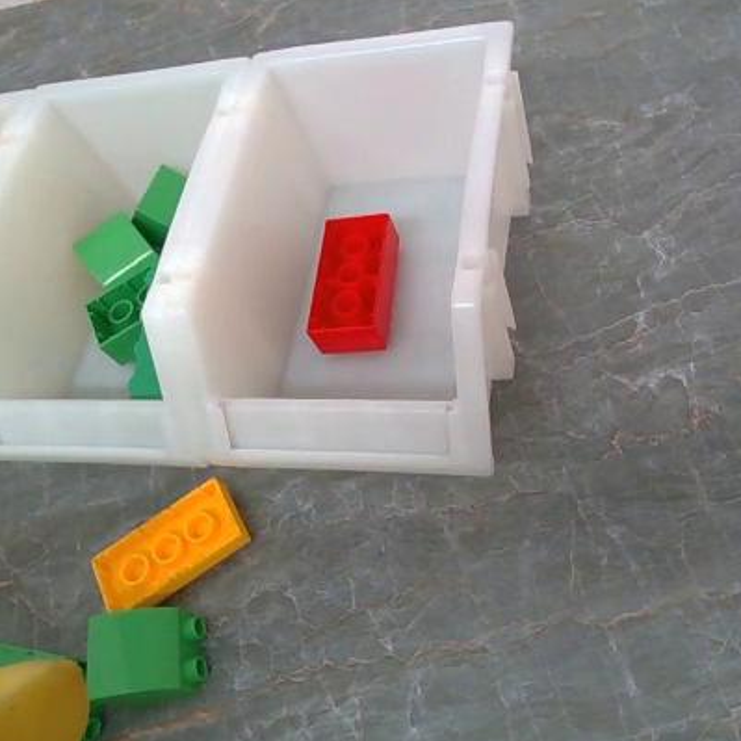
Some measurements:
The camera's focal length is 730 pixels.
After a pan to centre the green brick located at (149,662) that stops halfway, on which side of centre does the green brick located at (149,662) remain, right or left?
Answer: left
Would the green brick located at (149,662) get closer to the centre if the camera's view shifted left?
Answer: yes
